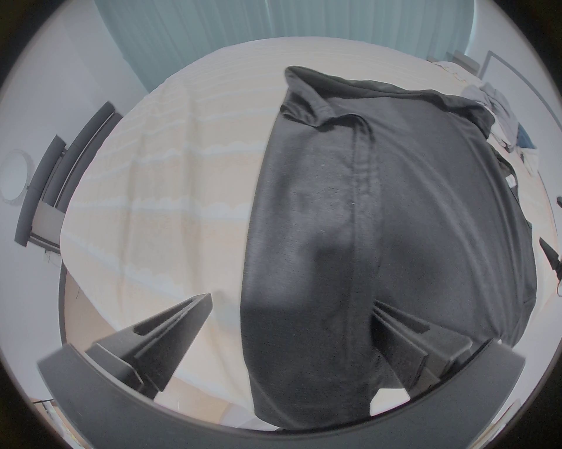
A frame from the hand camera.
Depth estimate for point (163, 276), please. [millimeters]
107 mm.
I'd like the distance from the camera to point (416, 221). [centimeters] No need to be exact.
9 cm.
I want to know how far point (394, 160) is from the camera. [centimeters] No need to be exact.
12 cm.
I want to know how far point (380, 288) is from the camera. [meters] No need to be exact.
0.08 m.
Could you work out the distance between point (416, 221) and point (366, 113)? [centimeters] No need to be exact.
14 cm.
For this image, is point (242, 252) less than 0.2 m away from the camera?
Yep.
